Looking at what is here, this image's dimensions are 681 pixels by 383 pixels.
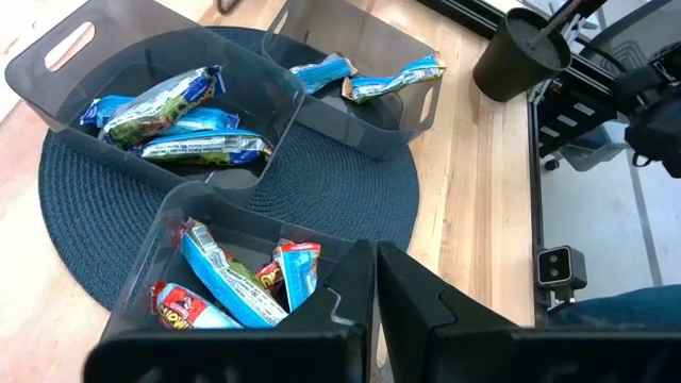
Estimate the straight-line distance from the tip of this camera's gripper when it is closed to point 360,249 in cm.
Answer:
1.3

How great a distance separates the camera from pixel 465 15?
60.3cm

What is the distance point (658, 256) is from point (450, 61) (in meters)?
2.10

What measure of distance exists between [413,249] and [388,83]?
0.659 ft

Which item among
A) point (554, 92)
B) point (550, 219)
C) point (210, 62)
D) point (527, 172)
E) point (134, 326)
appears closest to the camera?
point (134, 326)

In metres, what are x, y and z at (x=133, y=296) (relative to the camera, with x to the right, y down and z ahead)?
(-0.143, 0.069, 0.233)

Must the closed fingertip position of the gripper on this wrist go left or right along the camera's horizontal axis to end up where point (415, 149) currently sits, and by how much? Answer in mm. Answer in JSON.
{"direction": "right", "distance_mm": 86}

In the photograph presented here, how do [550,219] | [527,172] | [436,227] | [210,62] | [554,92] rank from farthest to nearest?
[550,219]
[554,92]
[527,172]
[436,227]
[210,62]

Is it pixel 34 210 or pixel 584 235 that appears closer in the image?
pixel 34 210

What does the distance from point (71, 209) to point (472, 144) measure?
0.48 meters

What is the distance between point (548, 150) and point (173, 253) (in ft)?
2.69

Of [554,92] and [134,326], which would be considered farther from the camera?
[554,92]

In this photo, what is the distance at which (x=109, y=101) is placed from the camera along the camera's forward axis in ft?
1.05

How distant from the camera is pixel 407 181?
42.8 centimetres

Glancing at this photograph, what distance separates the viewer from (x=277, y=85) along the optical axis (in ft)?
1.15

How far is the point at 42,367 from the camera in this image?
0.25 metres

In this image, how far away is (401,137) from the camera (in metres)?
0.38

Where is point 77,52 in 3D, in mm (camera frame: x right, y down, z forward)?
(-233, -125, 298)

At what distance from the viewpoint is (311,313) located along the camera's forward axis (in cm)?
6.2

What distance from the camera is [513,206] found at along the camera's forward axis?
0.48 meters

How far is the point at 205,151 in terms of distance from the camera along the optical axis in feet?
1.06

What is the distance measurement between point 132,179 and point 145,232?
0.174 ft

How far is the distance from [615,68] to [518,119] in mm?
348

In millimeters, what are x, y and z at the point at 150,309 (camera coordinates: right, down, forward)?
(-147, 87, 260)

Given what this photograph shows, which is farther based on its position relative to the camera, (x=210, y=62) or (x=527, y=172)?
(x=527, y=172)

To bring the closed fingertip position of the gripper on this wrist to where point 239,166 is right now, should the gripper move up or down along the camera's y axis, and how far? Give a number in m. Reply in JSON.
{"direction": "up", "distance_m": 0.048}

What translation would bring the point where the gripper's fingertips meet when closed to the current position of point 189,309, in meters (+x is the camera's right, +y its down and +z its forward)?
(-0.126, 0.067, 0.148)
